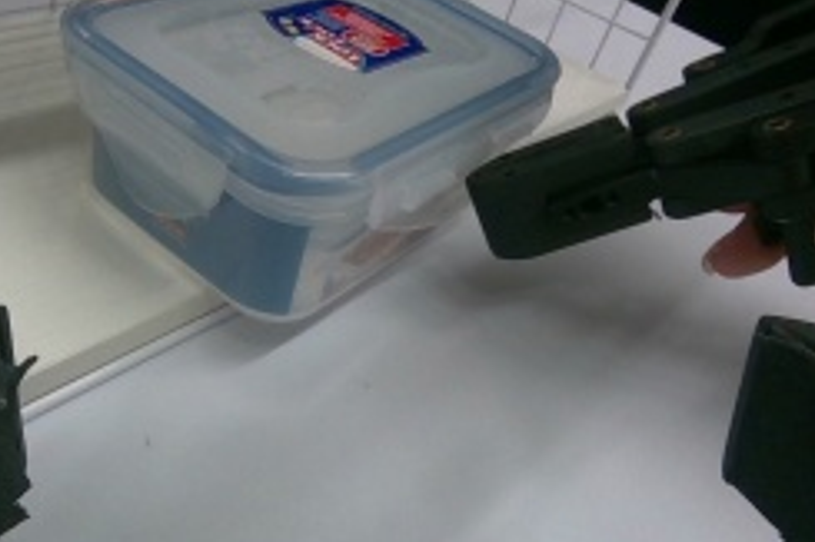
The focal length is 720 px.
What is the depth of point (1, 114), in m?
0.226
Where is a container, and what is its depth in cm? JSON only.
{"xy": [311, 121], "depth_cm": 16.3}
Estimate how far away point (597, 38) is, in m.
0.413
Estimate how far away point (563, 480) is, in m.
0.186
